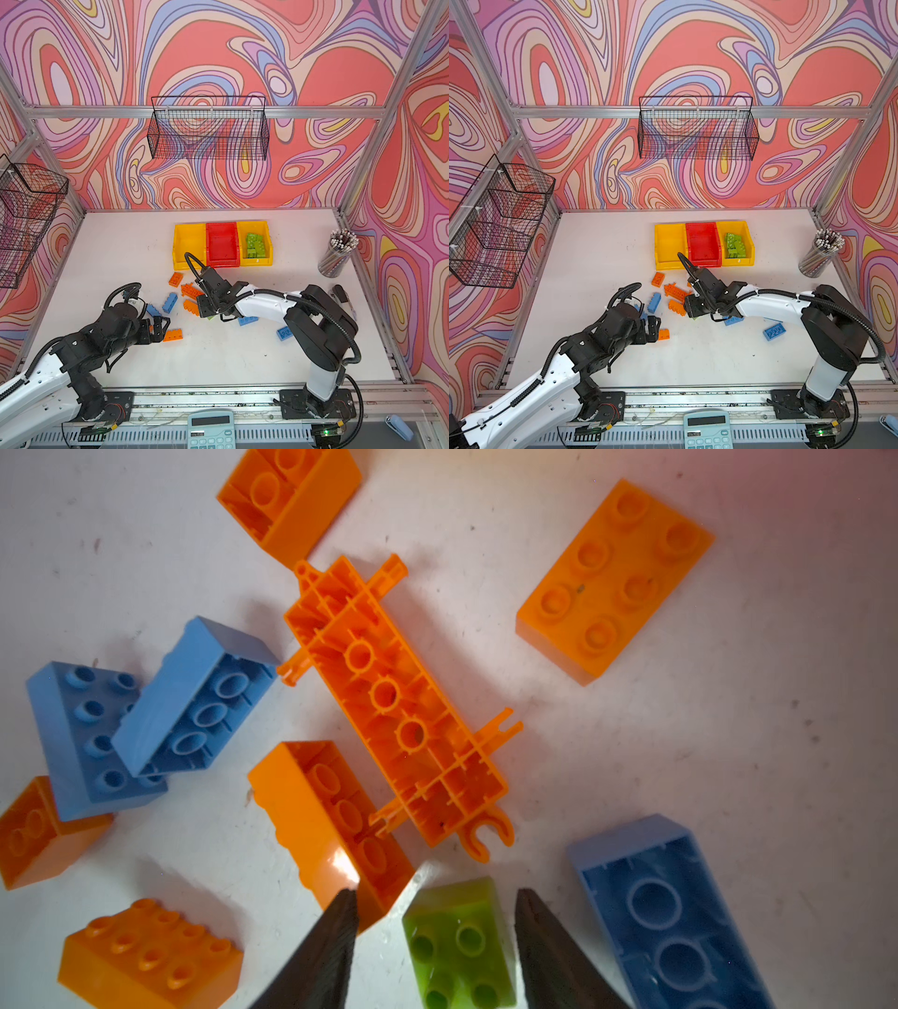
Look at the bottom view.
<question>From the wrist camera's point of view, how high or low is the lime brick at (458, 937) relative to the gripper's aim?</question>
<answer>Down by 1.4 centimetres.</answer>
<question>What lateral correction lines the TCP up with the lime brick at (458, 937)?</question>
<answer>Right by 1.0 centimetres.</answer>
